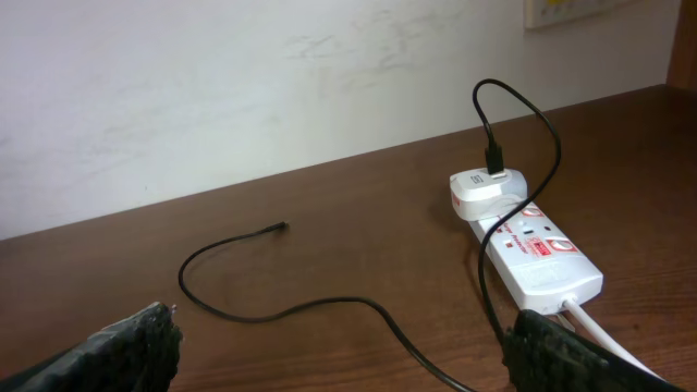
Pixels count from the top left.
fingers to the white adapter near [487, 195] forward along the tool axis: 9in
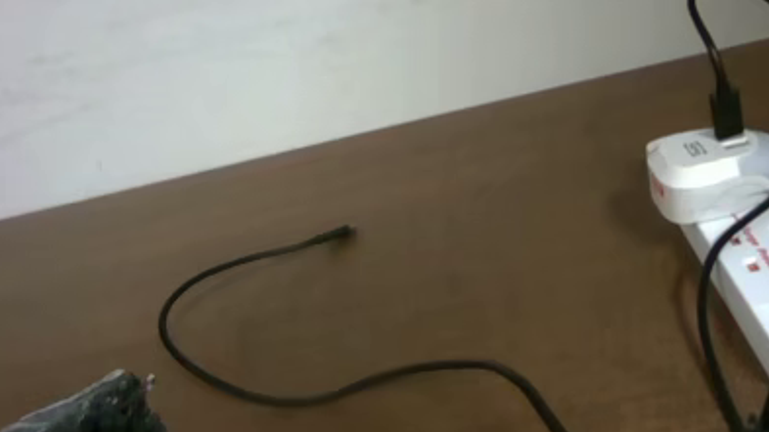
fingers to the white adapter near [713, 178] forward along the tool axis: 9in
